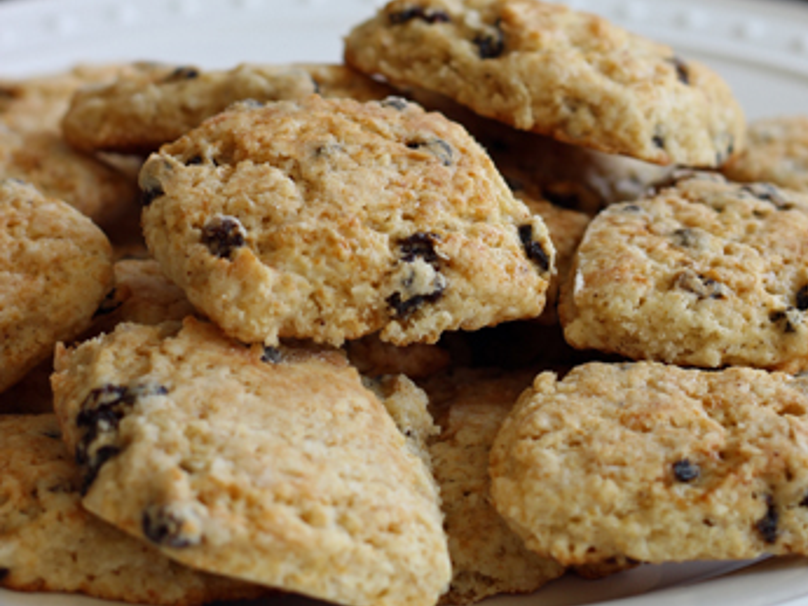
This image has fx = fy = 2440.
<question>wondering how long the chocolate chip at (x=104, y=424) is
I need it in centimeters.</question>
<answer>1.6</answer>
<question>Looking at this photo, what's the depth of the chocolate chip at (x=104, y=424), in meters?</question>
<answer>0.359</answer>
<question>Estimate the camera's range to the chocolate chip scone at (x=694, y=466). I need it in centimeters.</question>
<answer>36.5</answer>
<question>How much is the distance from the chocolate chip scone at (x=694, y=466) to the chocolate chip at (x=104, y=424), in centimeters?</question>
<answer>8.8</answer>
